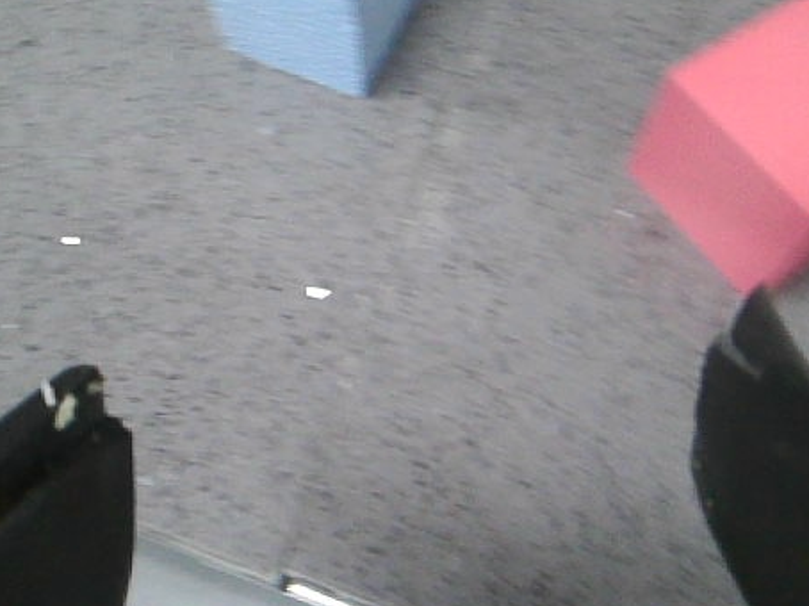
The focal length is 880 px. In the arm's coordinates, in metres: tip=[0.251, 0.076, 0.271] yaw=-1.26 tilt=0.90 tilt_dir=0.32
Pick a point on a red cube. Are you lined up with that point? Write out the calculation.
Red cube: pixel (779, 136)
Going straight down, the gripper lands at: (421, 582)
Gap right in the image ≈ 0.109 m
Gap up in the image ≈ 0.111 m
Image right, in the arm's axes = (cos(yaw), sin(yaw)) = (cos(-1.26), sin(-1.26)) = (0.306, -0.952)
Image up, in the arm's axes = (-sin(yaw), cos(yaw)) = (0.952, 0.306)
Move = gap right × image right + gap up × image up = 0.109 × (0.306, -0.952) + 0.111 × (0.952, 0.306) = (0.139, -0.070) m
Goal = tip + move = (0.251, 0.076) + (0.139, -0.070) = (0.390, 0.006) m
Length of the move = √(0.139² + (-0.070)²) = 0.156 m
Lined up (within 0.02 m)? 0.156 ≥ 0.02, so no
